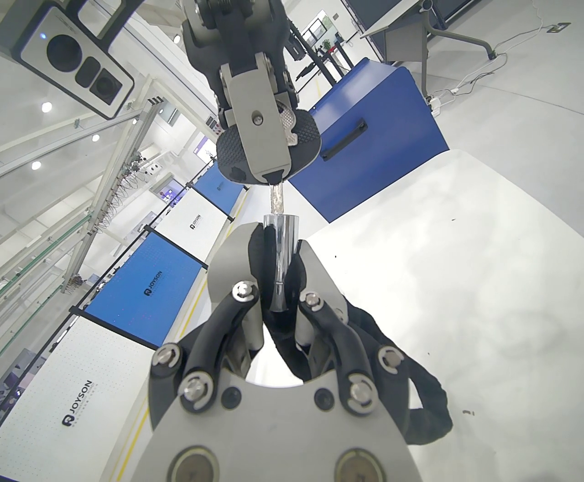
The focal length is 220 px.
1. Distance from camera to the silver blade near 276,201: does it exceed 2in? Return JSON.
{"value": true}
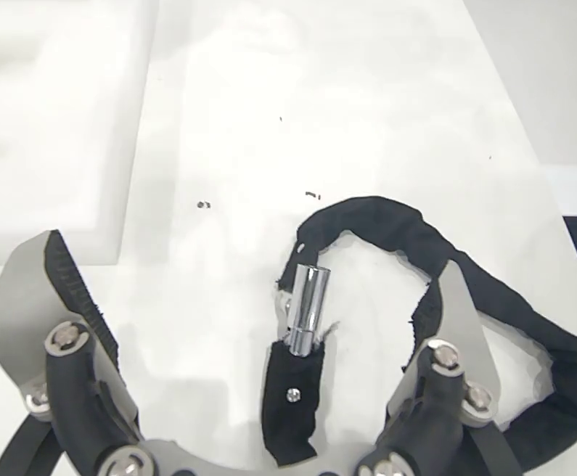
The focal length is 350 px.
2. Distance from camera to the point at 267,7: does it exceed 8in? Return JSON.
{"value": true}
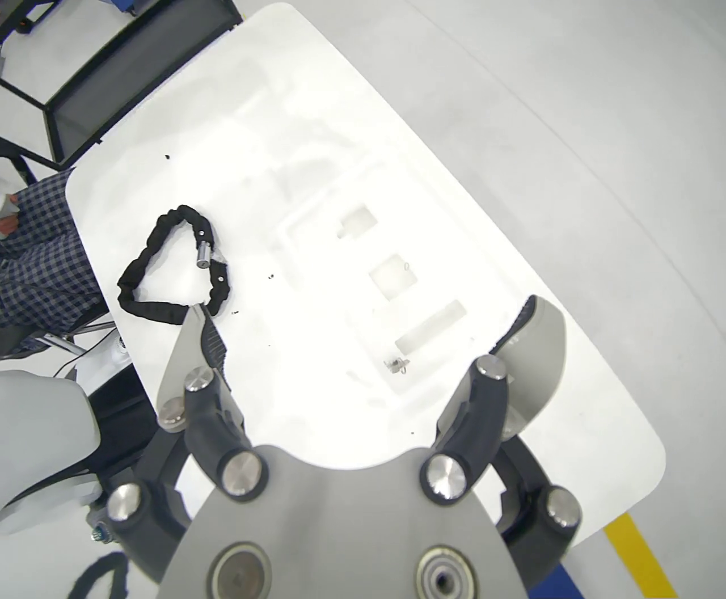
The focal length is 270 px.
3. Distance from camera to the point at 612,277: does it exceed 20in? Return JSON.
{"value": true}
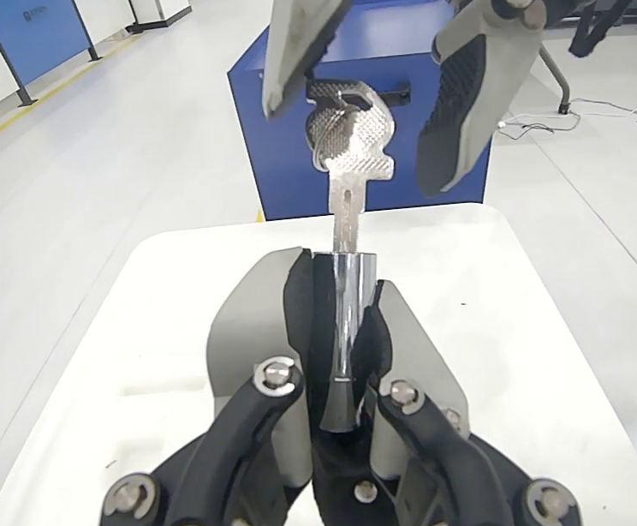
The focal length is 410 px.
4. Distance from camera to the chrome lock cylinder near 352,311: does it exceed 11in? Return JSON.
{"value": false}
